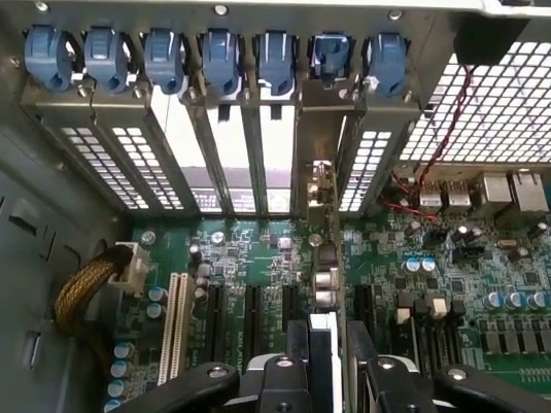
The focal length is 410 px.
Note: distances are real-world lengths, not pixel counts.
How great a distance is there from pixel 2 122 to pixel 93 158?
43 millimetres

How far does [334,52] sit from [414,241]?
14.1 cm

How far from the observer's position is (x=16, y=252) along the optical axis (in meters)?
0.16

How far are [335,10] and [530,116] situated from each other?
12.2 centimetres

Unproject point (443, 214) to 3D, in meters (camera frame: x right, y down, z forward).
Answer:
(0.105, 0.005, 0.247)

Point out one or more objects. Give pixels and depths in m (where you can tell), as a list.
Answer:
- blue latches (330, 56): 0.146 m
- gpu (323, 355)
- green motherboard (544, 268): 0.235 m

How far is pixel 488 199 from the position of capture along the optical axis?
0.741 ft

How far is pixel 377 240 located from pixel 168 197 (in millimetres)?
125

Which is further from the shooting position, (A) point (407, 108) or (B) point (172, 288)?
(B) point (172, 288)

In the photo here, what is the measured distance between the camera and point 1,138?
14.7cm

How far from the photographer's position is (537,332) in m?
0.22

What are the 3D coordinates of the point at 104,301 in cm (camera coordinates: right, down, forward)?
(-9.0, 5.0, 21.8)

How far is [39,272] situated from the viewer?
0.561 ft

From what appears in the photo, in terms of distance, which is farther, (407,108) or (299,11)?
(407,108)

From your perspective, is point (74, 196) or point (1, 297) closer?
point (1, 297)

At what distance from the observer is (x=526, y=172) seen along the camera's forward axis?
22.7 cm

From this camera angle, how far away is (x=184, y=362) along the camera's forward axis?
0.22 m

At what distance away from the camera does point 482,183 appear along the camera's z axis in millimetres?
230
